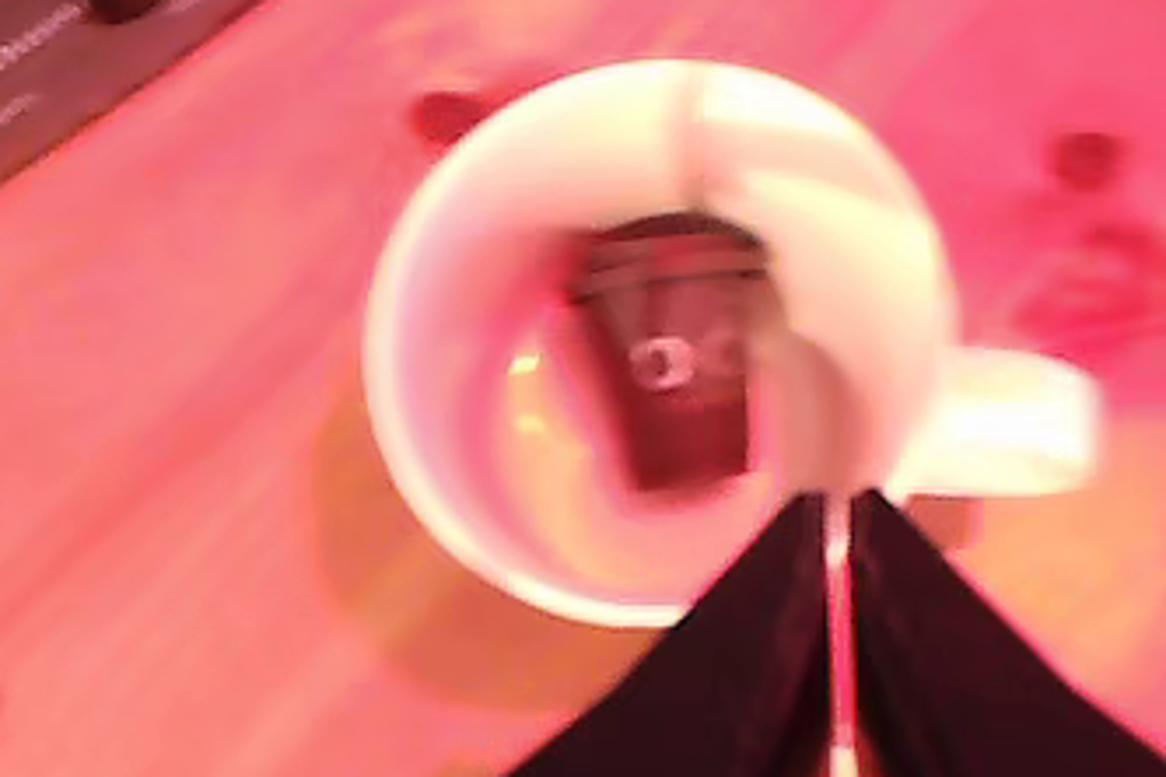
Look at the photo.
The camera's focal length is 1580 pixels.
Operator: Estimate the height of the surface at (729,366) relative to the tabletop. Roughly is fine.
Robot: roughly 3 cm
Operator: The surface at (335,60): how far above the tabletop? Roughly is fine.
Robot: roughly 0 cm
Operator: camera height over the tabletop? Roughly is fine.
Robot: roughly 30 cm
